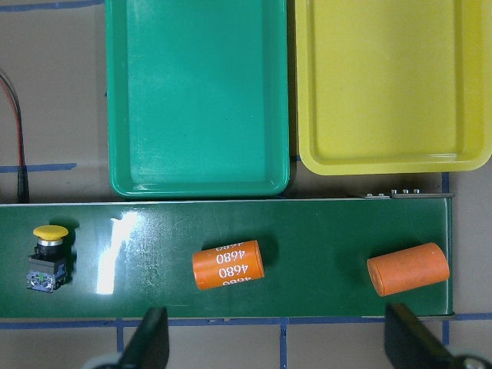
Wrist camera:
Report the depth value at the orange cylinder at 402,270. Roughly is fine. approx. 43cm
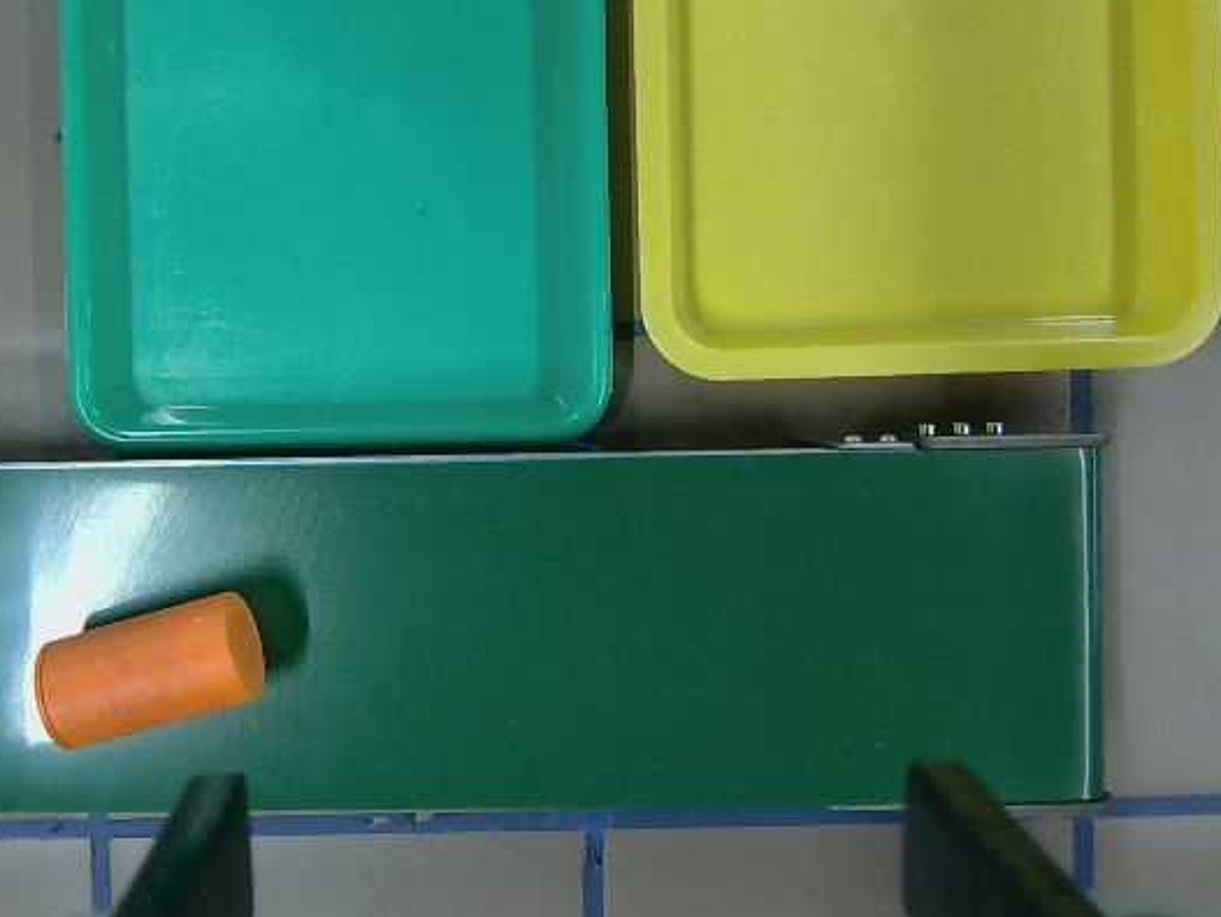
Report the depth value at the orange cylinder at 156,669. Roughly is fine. approx. 44cm
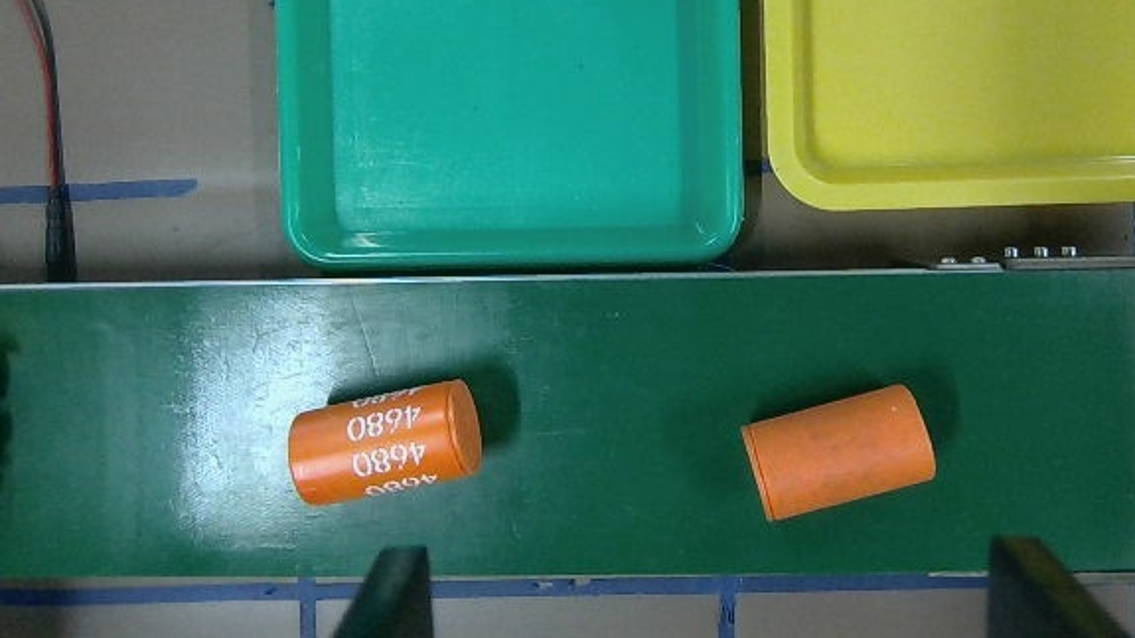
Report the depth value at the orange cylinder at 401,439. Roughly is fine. approx. 44cm
